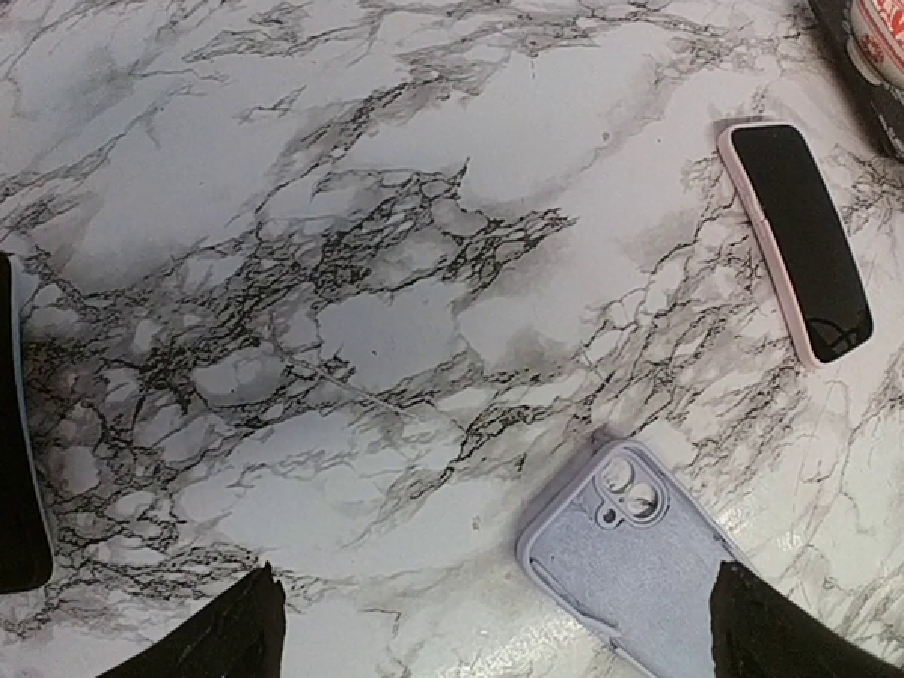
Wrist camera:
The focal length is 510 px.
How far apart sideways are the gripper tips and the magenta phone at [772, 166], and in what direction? right: 16.5 cm
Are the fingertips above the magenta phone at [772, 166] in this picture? no
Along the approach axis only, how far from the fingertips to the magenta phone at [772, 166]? 21.6 cm
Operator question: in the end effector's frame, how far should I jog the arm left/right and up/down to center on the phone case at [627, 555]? right: 6.1 cm, down: 9.1 cm
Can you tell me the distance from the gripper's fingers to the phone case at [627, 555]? 14.1 cm
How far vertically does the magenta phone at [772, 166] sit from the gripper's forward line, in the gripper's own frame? up: 7.2 cm
